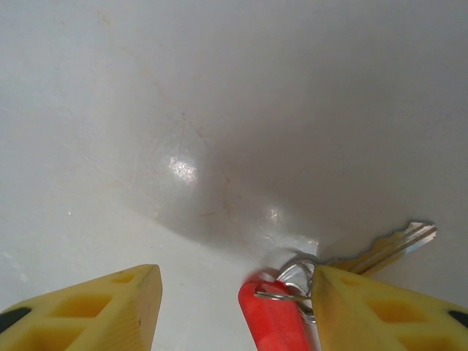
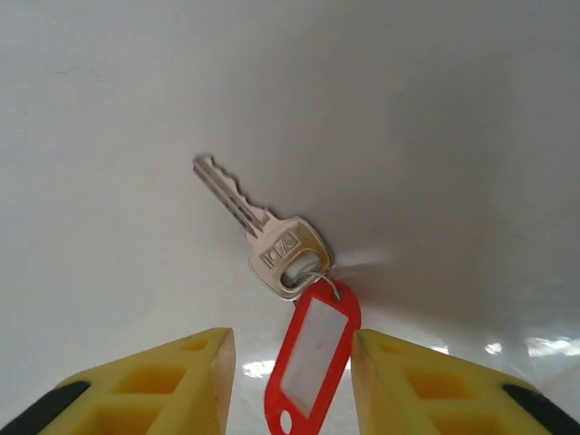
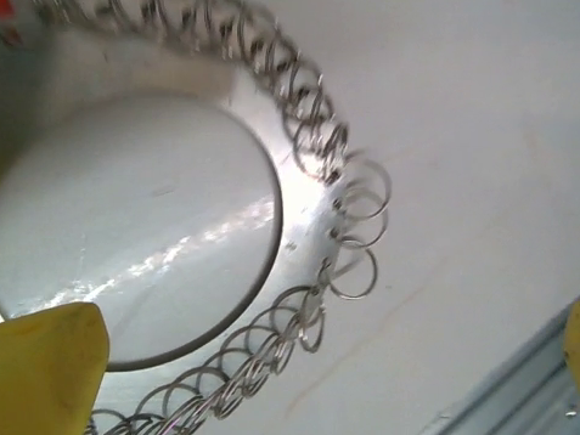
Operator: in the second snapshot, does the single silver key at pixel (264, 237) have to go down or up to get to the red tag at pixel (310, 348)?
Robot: down
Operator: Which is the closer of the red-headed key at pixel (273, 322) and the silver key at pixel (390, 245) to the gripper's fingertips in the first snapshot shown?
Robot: red-headed key
